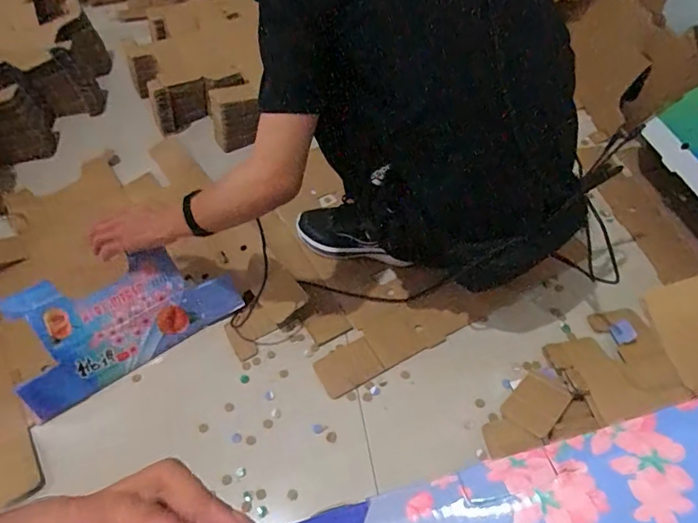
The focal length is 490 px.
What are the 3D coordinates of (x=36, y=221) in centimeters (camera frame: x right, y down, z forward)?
(-73.2, -9.3, 113.7)

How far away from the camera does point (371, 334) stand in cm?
91.3

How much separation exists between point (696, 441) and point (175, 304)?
836 mm

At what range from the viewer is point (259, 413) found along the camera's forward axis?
835 millimetres

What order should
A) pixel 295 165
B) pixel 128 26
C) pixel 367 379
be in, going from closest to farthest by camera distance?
pixel 295 165 → pixel 367 379 → pixel 128 26

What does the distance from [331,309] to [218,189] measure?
323 mm

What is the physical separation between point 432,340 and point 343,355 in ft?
0.548

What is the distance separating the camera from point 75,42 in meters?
1.303

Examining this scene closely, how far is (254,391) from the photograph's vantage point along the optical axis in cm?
85.9

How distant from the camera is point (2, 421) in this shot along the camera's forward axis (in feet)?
2.809

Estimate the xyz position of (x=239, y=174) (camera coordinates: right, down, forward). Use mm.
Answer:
(-165, -132, 733)

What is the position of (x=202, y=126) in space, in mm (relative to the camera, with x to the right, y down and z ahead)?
(-381, -351, 1265)

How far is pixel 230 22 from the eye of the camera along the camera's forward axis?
1.401 meters

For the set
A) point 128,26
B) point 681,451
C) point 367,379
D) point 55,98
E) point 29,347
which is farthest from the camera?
point 128,26

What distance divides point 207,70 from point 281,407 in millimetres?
1118

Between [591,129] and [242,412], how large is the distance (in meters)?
1.079

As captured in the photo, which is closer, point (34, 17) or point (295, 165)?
point (295, 165)

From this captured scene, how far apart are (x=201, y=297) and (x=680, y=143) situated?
0.965 m

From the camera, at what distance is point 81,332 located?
836mm

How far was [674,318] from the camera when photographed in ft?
0.964

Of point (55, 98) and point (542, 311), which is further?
point (55, 98)

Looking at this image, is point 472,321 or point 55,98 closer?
point 472,321

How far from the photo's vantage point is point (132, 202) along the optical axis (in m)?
1.183
